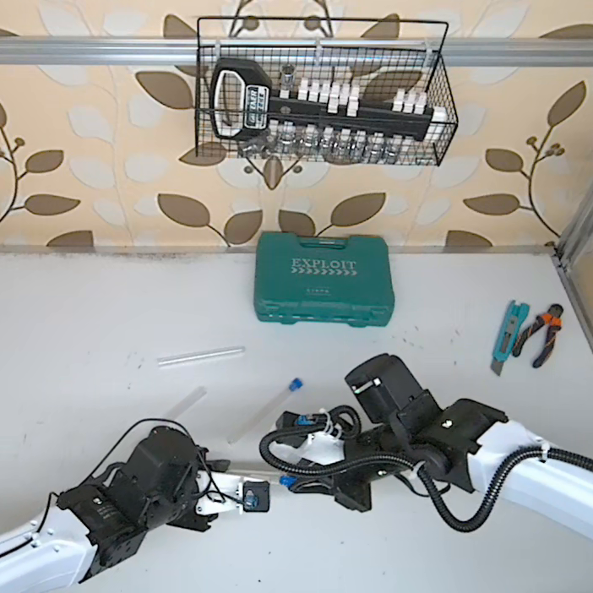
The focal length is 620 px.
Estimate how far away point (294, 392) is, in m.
1.03
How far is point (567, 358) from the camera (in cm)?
107.1
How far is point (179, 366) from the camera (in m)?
1.06
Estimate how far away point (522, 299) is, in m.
1.14
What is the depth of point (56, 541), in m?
0.56
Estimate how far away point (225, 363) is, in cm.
106.4
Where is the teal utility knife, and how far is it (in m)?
(514, 318), 1.112 m
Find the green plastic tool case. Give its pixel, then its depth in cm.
(358, 290), 111.0 cm
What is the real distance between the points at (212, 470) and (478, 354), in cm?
55.9
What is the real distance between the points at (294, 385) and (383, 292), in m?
0.24
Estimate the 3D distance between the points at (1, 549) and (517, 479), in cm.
44.9
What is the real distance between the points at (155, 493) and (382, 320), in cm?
56.9
